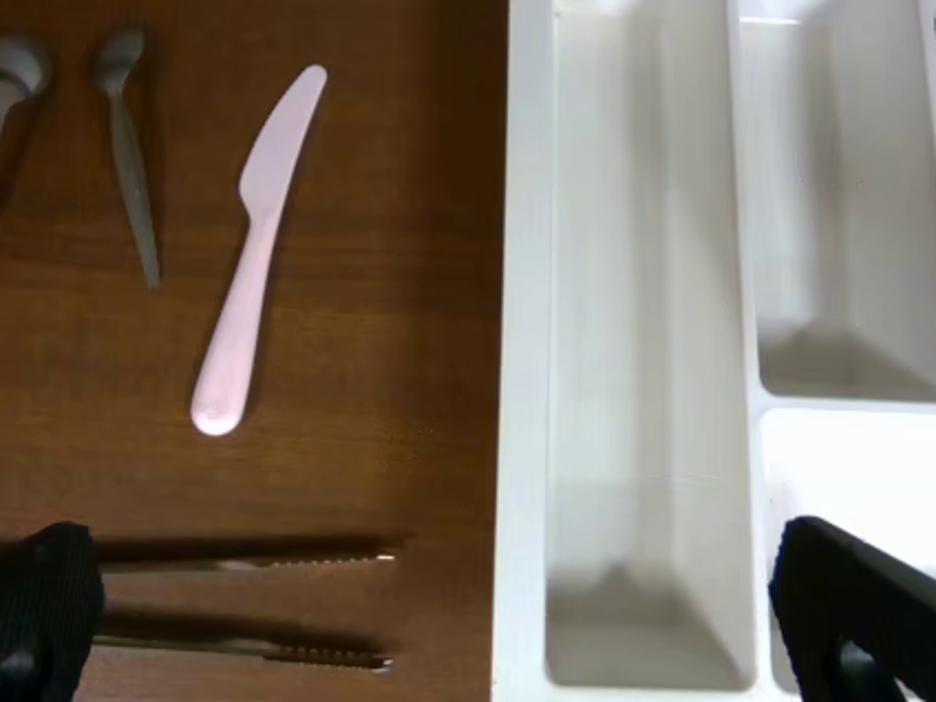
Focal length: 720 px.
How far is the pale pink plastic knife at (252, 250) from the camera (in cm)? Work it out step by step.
True size ≈ 16.4 cm
Opposite edges: (207, 434), (295, 82)
Size in pixels = √((295 - 207)² + (434 - 82)²) = 363 px
Distance = focal length · true size / size in pixels = 720 · 16.4 / 363 = 32.5 cm
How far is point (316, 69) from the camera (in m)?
0.34
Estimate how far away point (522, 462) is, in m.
0.25
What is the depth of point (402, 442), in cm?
30.1
